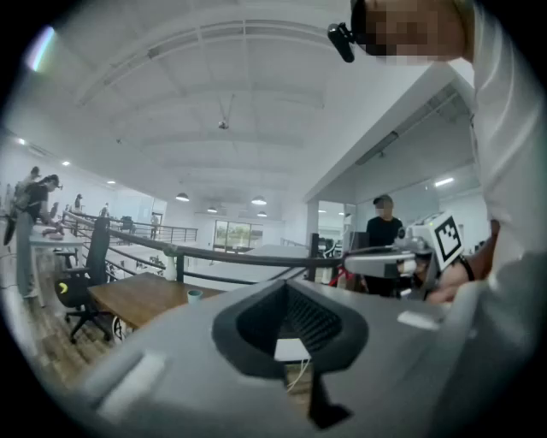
point x=232, y=127 distance from lens: 2.88 m.
viewer distance to point x=268, y=180: 5.78 m.
nearer the camera, point x=365, y=208 or point x=355, y=141: Point x=355, y=141.
estimated depth of point x=264, y=133: 3.13 m.
